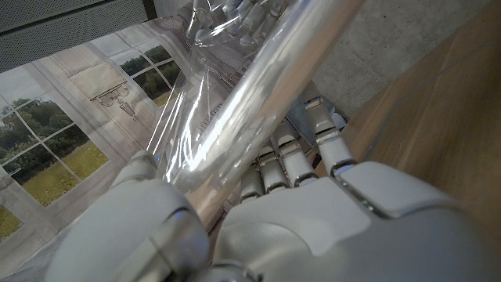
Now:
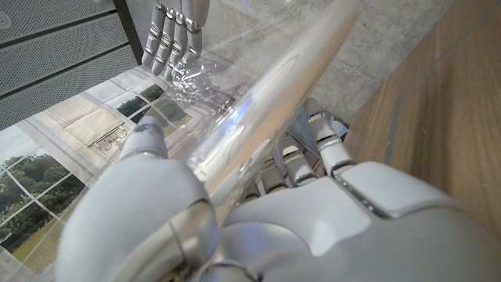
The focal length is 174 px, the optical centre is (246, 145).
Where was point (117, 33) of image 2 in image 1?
out of view
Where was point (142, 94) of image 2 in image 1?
[146, 54]
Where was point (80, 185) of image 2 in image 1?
[82, 135]
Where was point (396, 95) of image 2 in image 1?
[395, 100]
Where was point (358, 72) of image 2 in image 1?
[368, 67]
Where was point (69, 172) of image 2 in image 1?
[72, 122]
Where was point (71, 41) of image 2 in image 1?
out of view
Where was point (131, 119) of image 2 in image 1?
[133, 79]
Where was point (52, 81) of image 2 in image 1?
[58, 22]
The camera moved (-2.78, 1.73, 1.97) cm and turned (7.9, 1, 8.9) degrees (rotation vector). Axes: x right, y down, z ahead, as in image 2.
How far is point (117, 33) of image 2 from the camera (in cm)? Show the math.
Match in image 1: out of view, so can't triangulate
Estimated depth ≈ 119.5 cm
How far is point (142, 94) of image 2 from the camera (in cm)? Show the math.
Match in image 1: (146, 54)
Lens distortion: small, but non-square pixels can throw off triangulation
Estimated depth ≈ 62.0 cm
